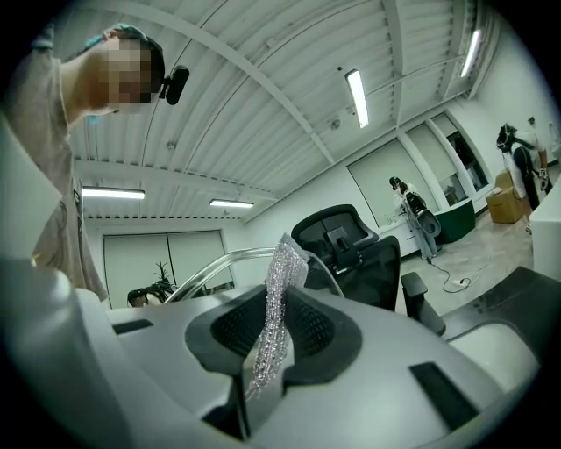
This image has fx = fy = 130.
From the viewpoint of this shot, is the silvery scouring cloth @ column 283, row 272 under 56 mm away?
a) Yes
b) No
b
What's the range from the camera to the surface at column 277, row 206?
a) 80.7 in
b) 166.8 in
b
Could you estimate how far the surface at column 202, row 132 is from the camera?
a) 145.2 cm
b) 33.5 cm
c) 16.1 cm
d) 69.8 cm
a
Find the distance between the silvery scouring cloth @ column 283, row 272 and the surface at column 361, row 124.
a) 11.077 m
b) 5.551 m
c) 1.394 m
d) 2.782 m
d
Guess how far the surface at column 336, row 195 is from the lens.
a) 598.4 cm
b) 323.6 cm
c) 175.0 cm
b
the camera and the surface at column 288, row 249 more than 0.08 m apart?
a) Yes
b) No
a
